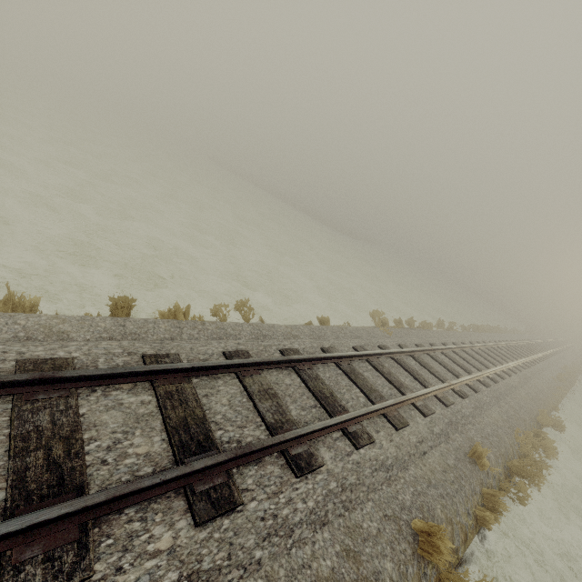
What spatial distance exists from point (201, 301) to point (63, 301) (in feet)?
11.8

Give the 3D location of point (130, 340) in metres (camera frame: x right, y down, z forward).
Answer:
(-2.71, 0.84, 4.91)

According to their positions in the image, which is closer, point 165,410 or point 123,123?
point 165,410

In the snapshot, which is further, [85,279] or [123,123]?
[123,123]

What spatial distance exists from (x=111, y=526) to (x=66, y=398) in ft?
4.96

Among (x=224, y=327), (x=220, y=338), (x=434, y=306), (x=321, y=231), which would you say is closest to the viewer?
(x=220, y=338)

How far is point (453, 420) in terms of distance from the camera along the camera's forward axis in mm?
7375

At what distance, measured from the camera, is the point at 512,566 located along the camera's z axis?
18.5 ft

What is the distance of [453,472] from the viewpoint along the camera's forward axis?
18.8ft

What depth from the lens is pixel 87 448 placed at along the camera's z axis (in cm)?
305

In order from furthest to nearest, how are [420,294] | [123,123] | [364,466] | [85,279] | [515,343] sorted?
[123,123] > [420,294] > [515,343] > [85,279] > [364,466]

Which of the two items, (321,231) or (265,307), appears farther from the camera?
(321,231)

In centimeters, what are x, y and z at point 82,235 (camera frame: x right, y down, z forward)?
(-702, -188, 979)

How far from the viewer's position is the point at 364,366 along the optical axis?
25.2ft

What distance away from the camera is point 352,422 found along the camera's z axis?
5.28 metres

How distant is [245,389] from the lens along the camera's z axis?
191 inches

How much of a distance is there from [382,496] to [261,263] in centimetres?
1238

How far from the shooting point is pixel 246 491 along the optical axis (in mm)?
3410

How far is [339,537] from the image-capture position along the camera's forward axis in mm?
3586

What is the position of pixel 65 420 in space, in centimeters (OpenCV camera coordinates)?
(-243, 140, 314)
